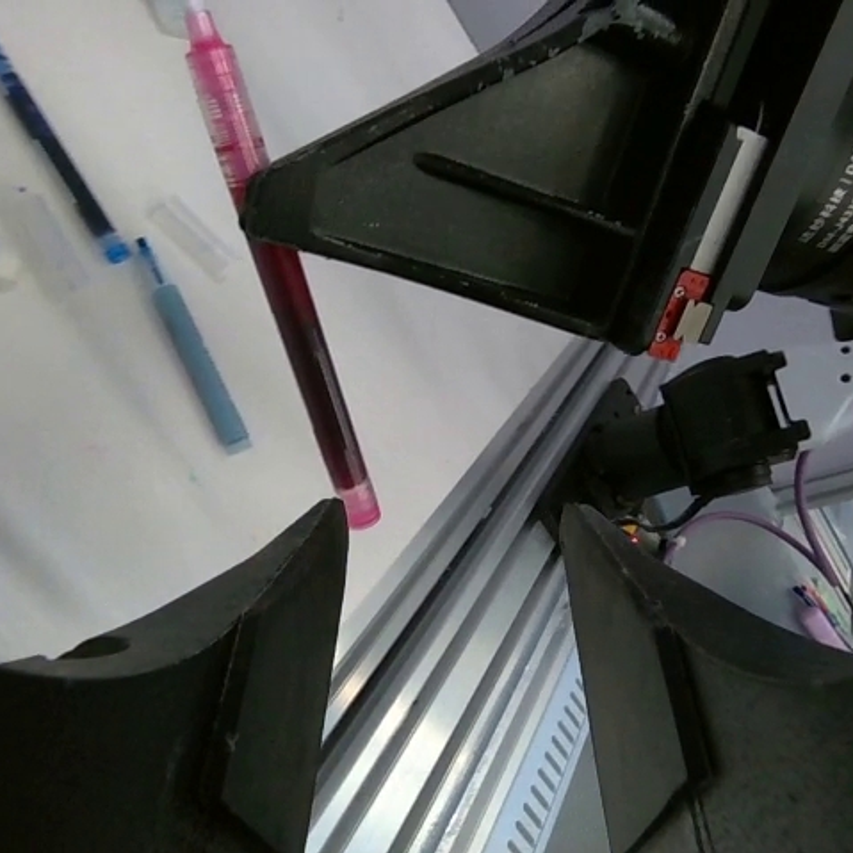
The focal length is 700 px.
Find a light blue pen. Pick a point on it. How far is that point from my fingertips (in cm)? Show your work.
Where the fingertips would meet: pixel (460, 524), depth ~ 14.9 cm
Light blue pen: pixel (171, 307), depth ~ 30.7 cm
Forward = object depth - fingertip depth = 30.7 - 14.9 = 15.8 cm
Right of the fingertips ~ -13.0 cm
Down from the fingertips ~ -7.6 cm
Total distance = sqrt(forward**2 + right**2 + down**2) = sqrt(15.8**2 + (-13.0)**2 + (-7.6)**2) = 21.8 cm
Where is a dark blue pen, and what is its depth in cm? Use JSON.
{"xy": [22, 102], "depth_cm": 28.6}
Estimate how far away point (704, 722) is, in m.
0.067
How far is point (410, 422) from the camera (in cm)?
40.6
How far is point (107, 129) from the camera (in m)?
0.318
